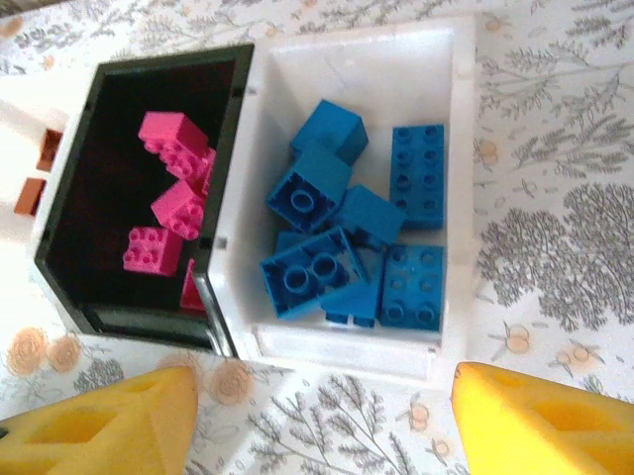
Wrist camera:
Operator: Looking at the gripper camera image, is the blue brick at x=309, y=193 wider than 6.6 cm? (Y/N)
Robot: N.
Operator: If the blue brick at x=309, y=193 stays put, which way does the blue lego at x=417, y=177 go to reach it, right or left?
Robot: Left.
